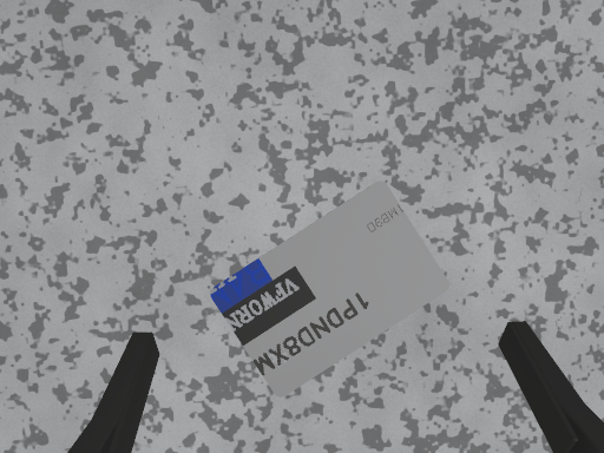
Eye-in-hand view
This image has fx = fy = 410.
Operator: Is the gripper more to the left than the spot at (161, 71) is?
[1] Yes [2] No
Robot: [2] No
Operator: In 3D, how far are the fingertips from the card seen at (329, 289)?
[1] 0.018 m [2] 0.061 m [3] 0.114 m [4] 0.033 m
Robot: [2] 0.061 m
Operator: Looking at the image, is the spot at (402, 39) situated on the gripper's left or right?
[1] right [2] left
Robot: [1] right
